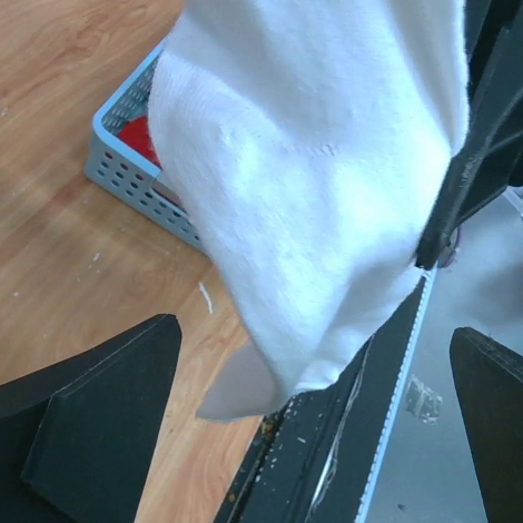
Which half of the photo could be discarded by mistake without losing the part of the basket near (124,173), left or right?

right

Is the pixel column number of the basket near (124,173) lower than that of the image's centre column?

yes

